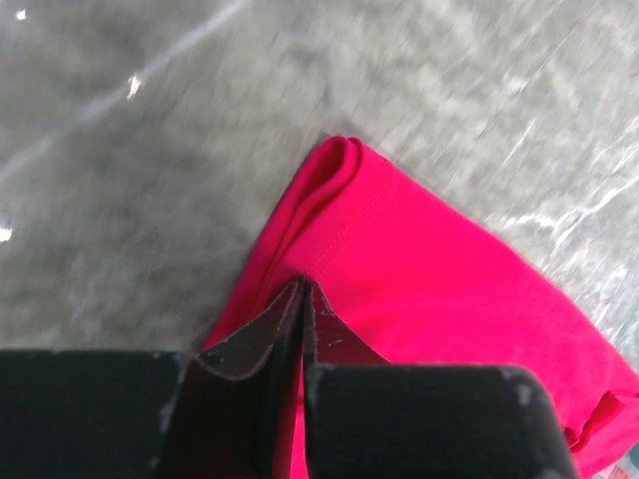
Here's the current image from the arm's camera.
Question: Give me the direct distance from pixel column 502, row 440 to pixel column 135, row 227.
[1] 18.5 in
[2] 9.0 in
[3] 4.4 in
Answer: [3]

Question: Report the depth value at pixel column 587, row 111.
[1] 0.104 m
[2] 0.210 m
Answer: [2]

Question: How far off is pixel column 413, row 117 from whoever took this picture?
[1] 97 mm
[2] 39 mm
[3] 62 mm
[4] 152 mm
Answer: [4]

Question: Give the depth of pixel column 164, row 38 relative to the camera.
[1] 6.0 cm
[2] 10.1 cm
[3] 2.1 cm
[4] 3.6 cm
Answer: [2]

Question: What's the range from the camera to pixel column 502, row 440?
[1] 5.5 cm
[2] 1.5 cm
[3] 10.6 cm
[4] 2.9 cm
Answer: [4]

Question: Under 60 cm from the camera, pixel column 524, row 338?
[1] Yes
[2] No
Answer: [1]

